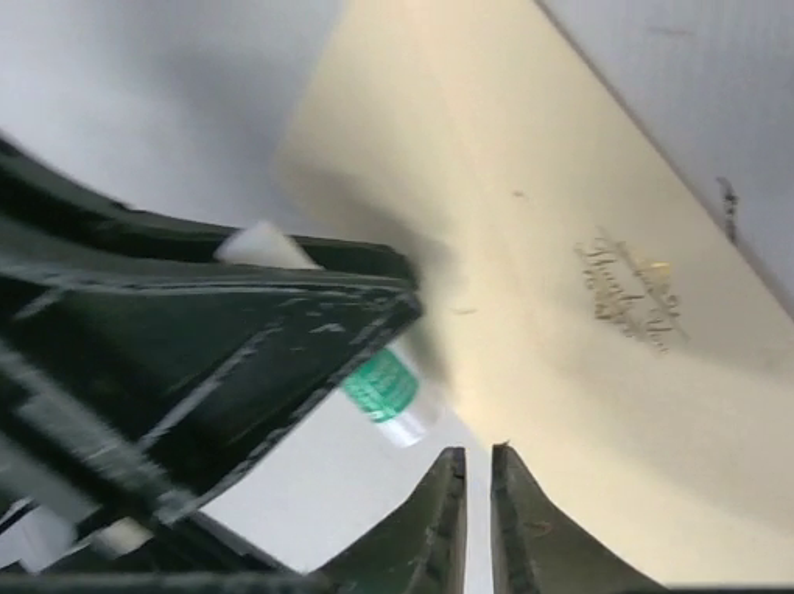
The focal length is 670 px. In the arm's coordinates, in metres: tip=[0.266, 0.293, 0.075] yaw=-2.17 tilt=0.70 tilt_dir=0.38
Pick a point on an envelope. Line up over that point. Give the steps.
Envelope: pixel (617, 353)
Where the gripper would land: (587, 366)
Offset right in the image ≈ 0.008 m
Offset up in the image ≈ 0.006 m
Image right, in the arm's axes = (cos(yaw), sin(yaw)) = (cos(-2.17), sin(-2.17)) = (-0.564, -0.826)
Image up, in the arm's axes = (-sin(yaw), cos(yaw)) = (0.826, -0.564)
Move = offset right × image right + offset up × image up = 0.008 × (-0.564, -0.826) + 0.006 × (0.826, -0.564) = (0.000, -0.010) m
Goal = tip + move = (0.266, 0.293) + (0.000, -0.010) = (0.266, 0.283) m
Distance to move = √(0.000² + (-0.010)²) = 0.010 m
Already lined up (within 0.02 m)? 0.010 < 0.02, so yes
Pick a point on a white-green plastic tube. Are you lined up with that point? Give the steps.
White-green plastic tube: pixel (388, 389)
Where the gripper would land: (587, 366)
Offset right in the image ≈ -0.052 m
Offset up in the image ≈ -0.011 m
Image right, in the arm's axes = (cos(yaw), sin(yaw)) = (cos(-2.17), sin(-2.17)) = (-0.564, -0.826)
Image up, in the arm's axes = (-sin(yaw), cos(yaw)) = (0.826, -0.564)
Move = offset right × image right + offset up × image up = -0.052 × (-0.564, -0.826) + (-0.011) × (0.826, -0.564) = (0.020, 0.049) m
Goal = tip + move = (0.266, 0.293) + (0.020, 0.049) = (0.286, 0.342) m
Distance to move = √(0.020² + 0.049²) = 0.053 m
Lined up (within 0.02 m)? 0.053 ≥ 0.02, so no
